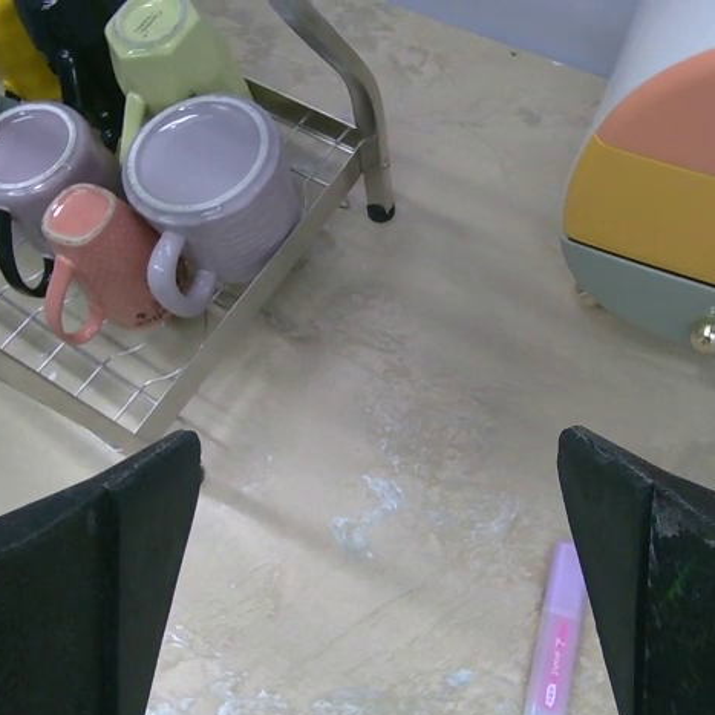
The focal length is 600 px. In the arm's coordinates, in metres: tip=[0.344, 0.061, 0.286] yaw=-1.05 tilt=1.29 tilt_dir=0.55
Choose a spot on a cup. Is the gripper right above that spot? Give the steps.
Cup: at (37, 149)
Spot straight below the gripper: (419, 556)
Error right in the image ≈ -0.238 m
Error up in the image ≈ 0.241 m
Image right, in the arm's axes = (cos(yaw), sin(yaw)) = (cos(-1.05), sin(-1.05)) = (0.498, -0.867)
Image up, in the arm's axes = (-sin(yaw), cos(yaw)) = (0.867, 0.498)
Move = error right × image right + error up × image up = -0.238 × (0.498, -0.867) + 0.241 × (0.867, 0.498) = (0.090, 0.326) m
Goal = tip + move = (0.344, 0.061) + (0.090, 0.326) = (0.434, 0.387) m
Distance to move = √(0.090² + 0.326²) = 0.338 m
Lined up (within 0.02 m)? 0.338 ≥ 0.02, so no
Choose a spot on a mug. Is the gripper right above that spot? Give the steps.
Mug: at (207, 172)
Spot straight below the gripper: (419, 556)
Error right in the image ≈ -0.120 m
Error up in the image ≈ 0.212 m
Image right, in the arm's axes = (cos(yaw), sin(yaw)) = (cos(-1.05), sin(-1.05)) = (0.498, -0.867)
Image up, in the arm's axes = (-sin(yaw), cos(yaw)) = (0.867, 0.498)
Move = error right × image right + error up × image up = -0.120 × (0.498, -0.867) + 0.212 × (0.867, 0.498) = (0.124, 0.210) m
Goal = tip + move = (0.344, 0.061) + (0.124, 0.210) = (0.468, 0.271) m
Distance to move = √(0.124² + 0.210²) = 0.244 m
Lined up (within 0.02 m)? 0.244 ≥ 0.02, so no
